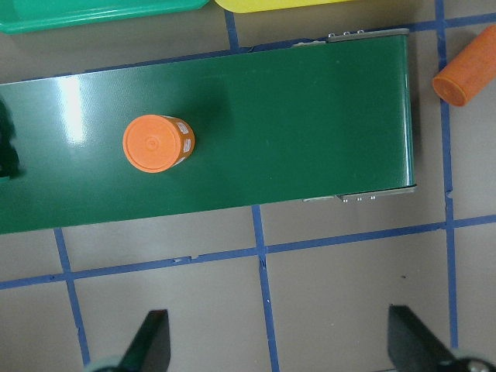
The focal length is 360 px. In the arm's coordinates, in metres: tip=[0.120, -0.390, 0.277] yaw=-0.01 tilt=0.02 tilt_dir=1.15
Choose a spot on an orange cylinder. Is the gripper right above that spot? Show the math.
Orange cylinder: at (470, 71)
Spot straight below the gripper: (258, 210)
Offset right in the image ~ 0.227 m
Offset up in the image ~ 0.151 m
Image right, in the arm's axes = (cos(yaw), sin(yaw)) = (cos(-0.01), sin(-0.01)) = (1.000, -0.010)
Image up, in the arm's axes = (-sin(yaw), cos(yaw)) = (0.010, 1.000)
Move = offset right * image right + offset up * image up = 0.227 * (1.000, -0.010) + 0.151 * (0.010, 1.000) = (0.229, 0.149) m
Goal = tip + move = (0.120, -0.390) + (0.229, 0.149) = (0.349, -0.241) m
Length of the move = sqrt(0.229**2 + 0.149**2) = 0.273 m
Lined up (within 0.02 m)? 0.273 >= 0.02, so no
